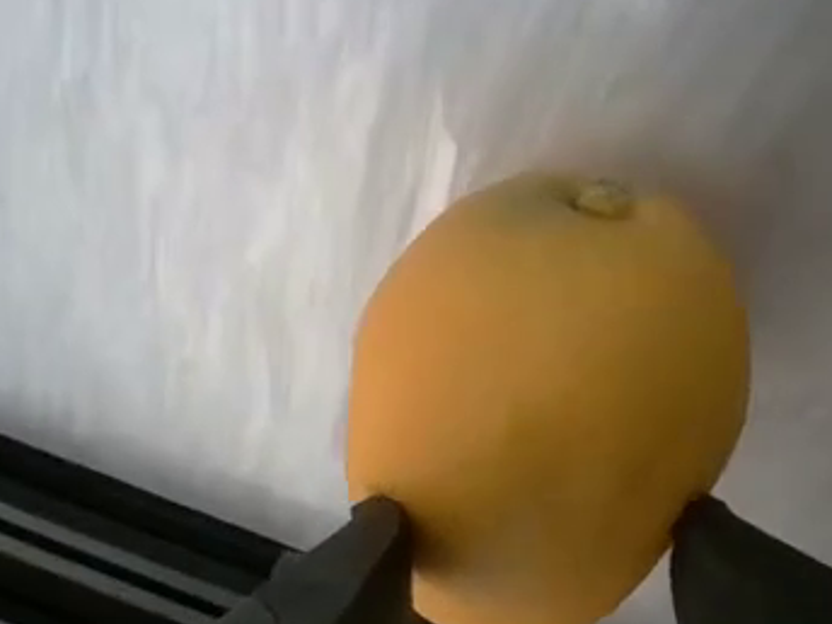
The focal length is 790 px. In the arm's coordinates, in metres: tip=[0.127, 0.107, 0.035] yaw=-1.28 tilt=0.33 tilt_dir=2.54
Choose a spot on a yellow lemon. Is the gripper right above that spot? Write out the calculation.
Yellow lemon: pixel (552, 407)
Going straight down, the gripper lands at: (544, 538)
Error right in the image ≈ 0.001 m
Error up in the image ≈ 0.025 m
Image right, in the arm's axes = (cos(yaw), sin(yaw)) = (cos(-1.28), sin(-1.28)) = (0.287, -0.958)
Image up, in the arm's axes = (-sin(yaw), cos(yaw)) = (0.958, 0.287)
Move = error right × image right + error up × image up = 0.001 × (0.287, -0.958) + 0.025 × (0.958, 0.287) = (0.024, 0.006) m
Target = tip + move = (0.127, 0.107) + (0.024, 0.006) = (0.151, 0.113) m
Distance to move = √(0.024² + 0.006²) = 0.025 m
Lined up (within 0.02 m)? 0.025 ≥ 0.02, so no
